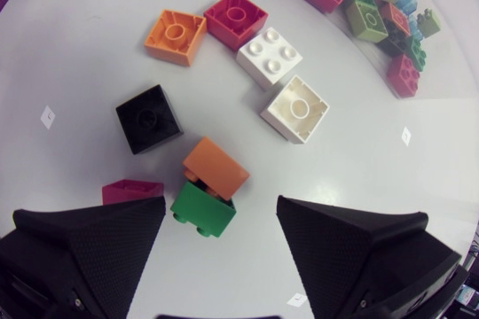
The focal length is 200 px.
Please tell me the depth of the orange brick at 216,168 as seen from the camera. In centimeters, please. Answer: 11 centimeters
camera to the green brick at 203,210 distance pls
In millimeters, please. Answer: 103 millimeters
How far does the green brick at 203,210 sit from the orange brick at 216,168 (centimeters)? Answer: 2 centimeters
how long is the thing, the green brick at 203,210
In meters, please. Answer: 0.03 meters
